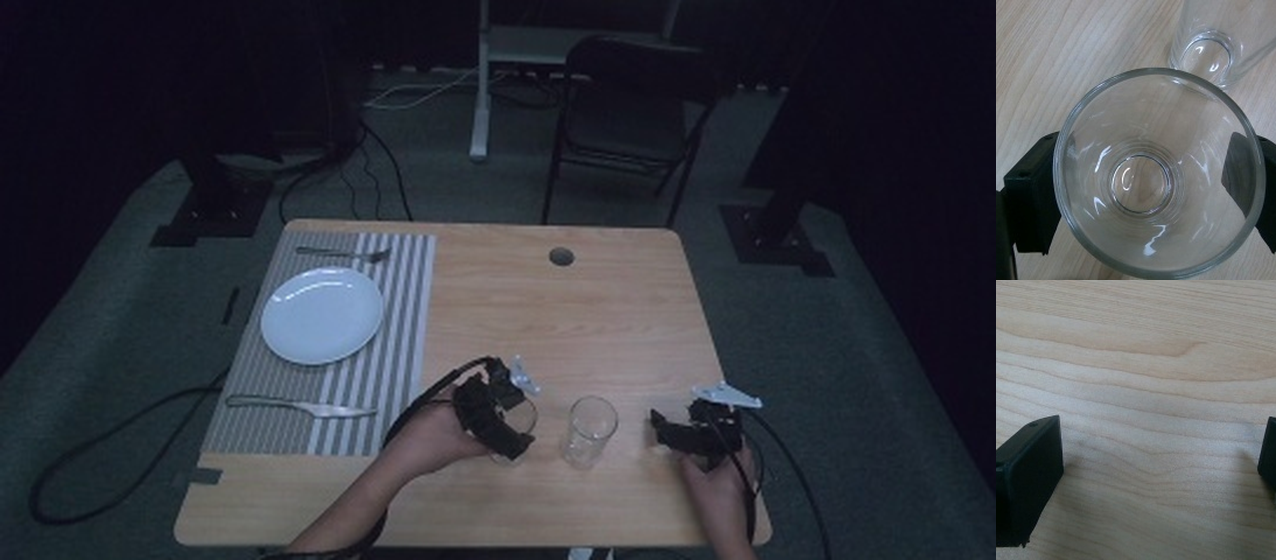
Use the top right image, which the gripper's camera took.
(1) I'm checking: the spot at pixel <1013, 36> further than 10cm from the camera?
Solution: yep
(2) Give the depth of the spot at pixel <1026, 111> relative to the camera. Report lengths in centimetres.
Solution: 19.0cm
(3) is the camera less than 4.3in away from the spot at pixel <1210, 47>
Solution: nope
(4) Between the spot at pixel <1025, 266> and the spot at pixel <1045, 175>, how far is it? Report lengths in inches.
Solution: 5.0in
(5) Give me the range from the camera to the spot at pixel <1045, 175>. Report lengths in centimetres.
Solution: 7.7cm
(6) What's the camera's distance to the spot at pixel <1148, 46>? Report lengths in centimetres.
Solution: 20.5cm
